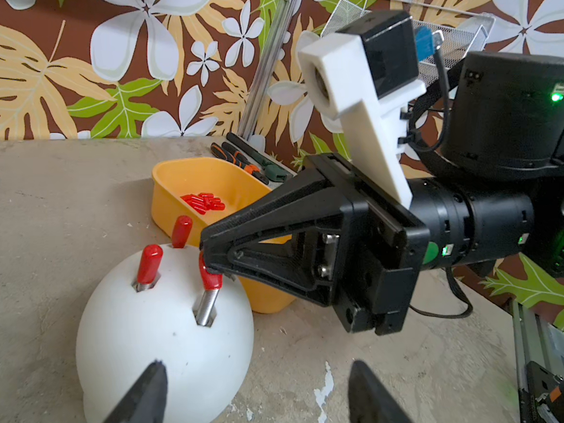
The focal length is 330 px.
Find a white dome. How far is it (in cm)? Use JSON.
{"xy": [162, 343], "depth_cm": 17.4}
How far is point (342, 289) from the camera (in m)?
0.18
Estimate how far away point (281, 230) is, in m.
0.17
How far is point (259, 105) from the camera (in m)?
0.93
